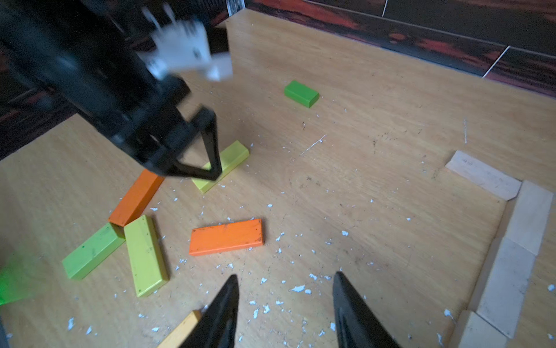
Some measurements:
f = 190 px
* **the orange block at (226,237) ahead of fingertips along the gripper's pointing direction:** 11.7 cm.
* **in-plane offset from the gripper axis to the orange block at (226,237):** Left 6.8 cm; down 8.5 cm.
